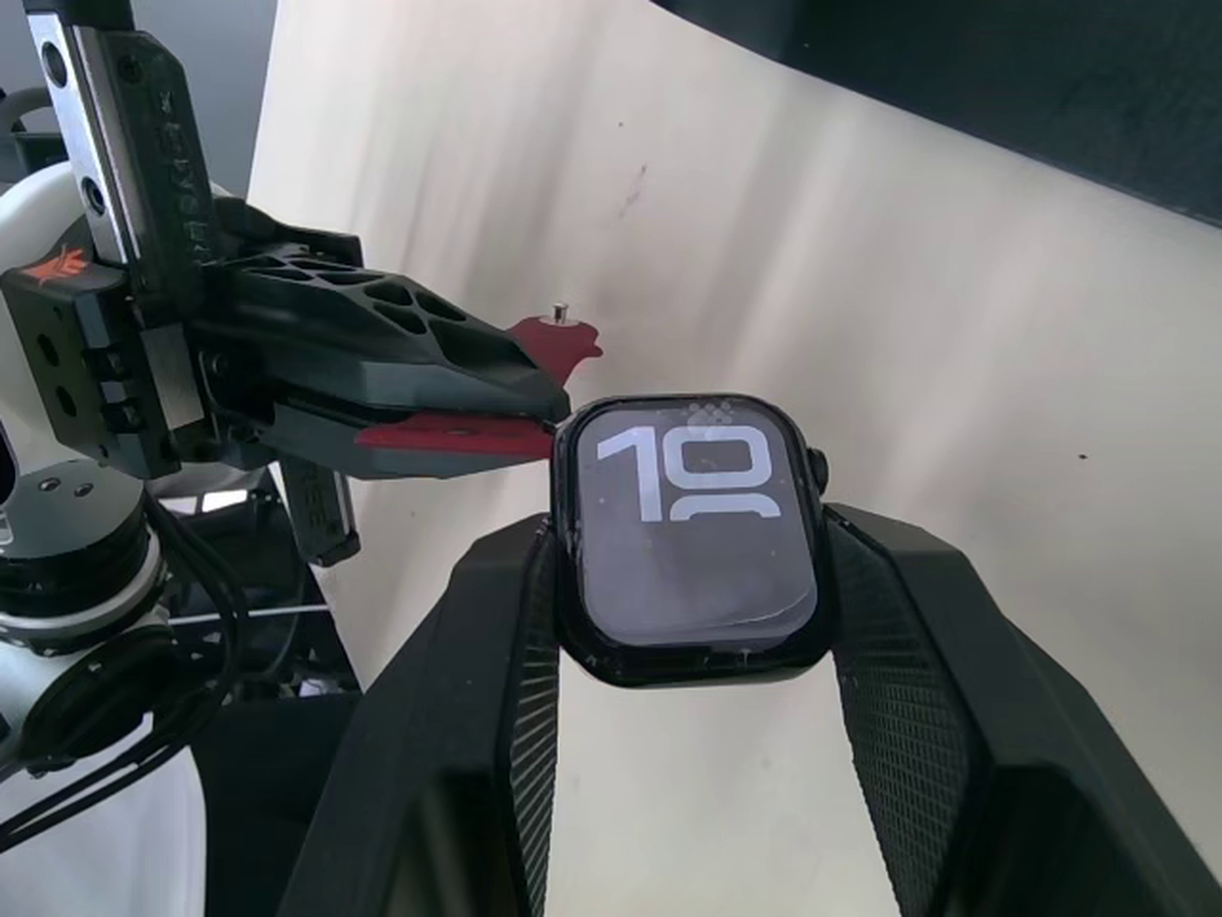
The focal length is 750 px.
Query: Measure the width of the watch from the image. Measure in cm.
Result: ~3.3 cm
